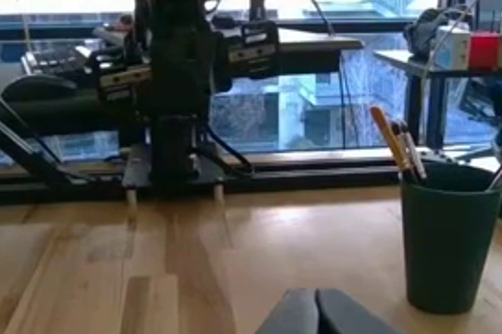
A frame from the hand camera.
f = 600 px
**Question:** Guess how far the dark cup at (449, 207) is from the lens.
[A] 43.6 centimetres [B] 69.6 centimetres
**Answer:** [A] 43.6 centimetres

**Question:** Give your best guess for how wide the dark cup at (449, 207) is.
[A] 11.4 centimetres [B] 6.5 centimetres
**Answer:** [B] 6.5 centimetres

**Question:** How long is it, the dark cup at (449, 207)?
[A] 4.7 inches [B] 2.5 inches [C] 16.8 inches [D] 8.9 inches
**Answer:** [A] 4.7 inches

